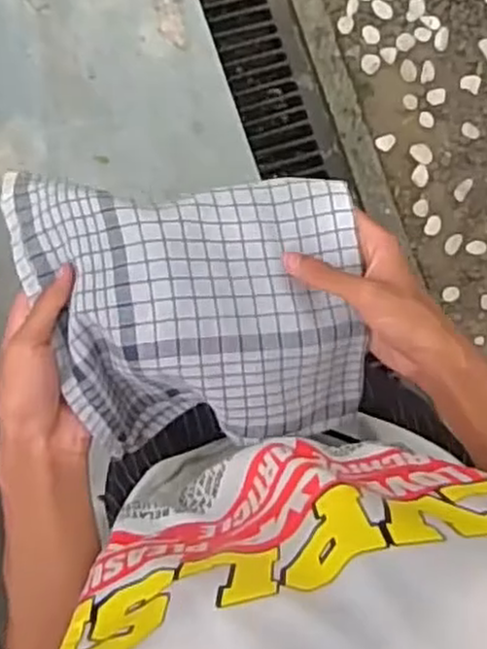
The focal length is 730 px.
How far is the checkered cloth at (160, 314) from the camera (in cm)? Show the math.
Opposite edges: (13, 264), (362, 264)
Real size ≈ 24.3 cm
Apparent size = 362 - 13 = 349 px
Distance from the camera = focal length × real size / apparent size = 730 × 24.3 / 349 = 50.8 cm
